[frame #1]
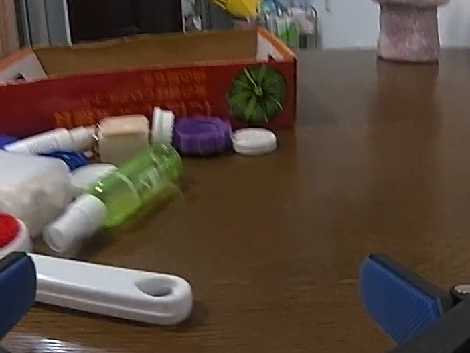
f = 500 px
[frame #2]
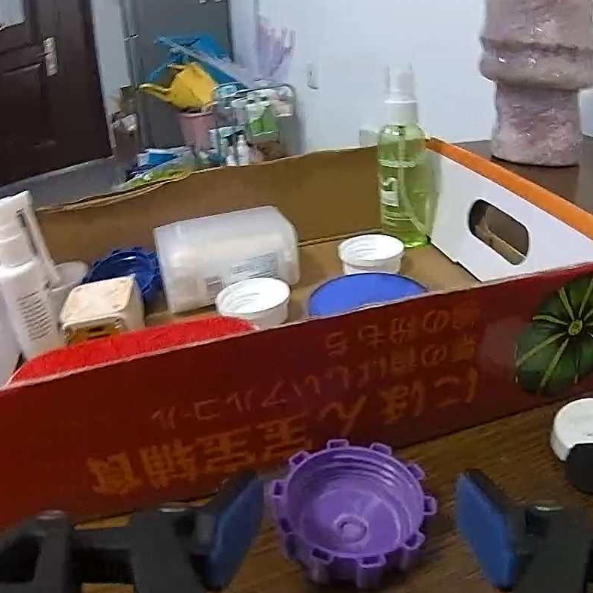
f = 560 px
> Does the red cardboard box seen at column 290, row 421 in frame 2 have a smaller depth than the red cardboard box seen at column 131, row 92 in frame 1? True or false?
true
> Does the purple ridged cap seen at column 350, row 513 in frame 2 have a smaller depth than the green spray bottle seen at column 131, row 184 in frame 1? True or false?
true
